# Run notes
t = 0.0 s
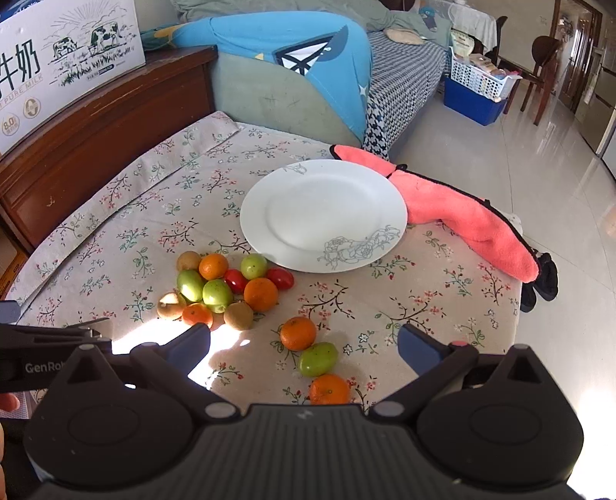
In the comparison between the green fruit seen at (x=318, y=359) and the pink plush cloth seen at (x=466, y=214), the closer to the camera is the green fruit.
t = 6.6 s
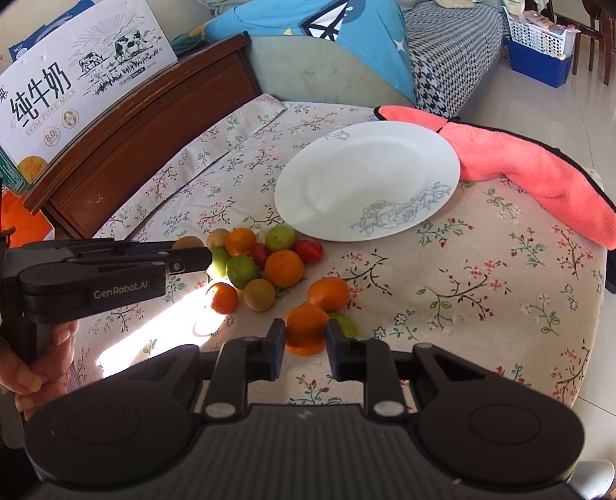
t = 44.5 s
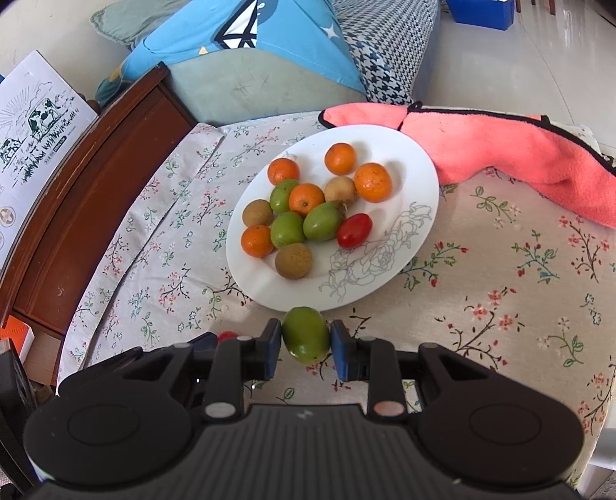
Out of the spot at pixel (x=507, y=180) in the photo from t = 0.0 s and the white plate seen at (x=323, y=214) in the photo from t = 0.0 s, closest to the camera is the white plate seen at (x=323, y=214) in the photo from t = 0.0 s.
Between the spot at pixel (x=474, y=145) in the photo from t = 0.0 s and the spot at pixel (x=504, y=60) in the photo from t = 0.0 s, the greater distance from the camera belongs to the spot at pixel (x=504, y=60) in the photo from t = 0.0 s.
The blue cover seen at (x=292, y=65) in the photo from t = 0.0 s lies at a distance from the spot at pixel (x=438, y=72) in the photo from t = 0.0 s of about 132 cm.
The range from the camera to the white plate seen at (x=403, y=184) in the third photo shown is 22 cm.
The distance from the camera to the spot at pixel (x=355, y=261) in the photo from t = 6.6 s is 24 cm.
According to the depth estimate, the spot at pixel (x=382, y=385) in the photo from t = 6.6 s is 7 cm from the camera.
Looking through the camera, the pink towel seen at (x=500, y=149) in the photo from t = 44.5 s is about 17 cm away.
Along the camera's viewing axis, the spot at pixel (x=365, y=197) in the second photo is 28 cm out.
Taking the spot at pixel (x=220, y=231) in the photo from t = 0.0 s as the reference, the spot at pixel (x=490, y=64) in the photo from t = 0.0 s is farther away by 76 cm.
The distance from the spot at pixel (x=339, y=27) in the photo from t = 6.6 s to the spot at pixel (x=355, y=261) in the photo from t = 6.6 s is 36 cm.
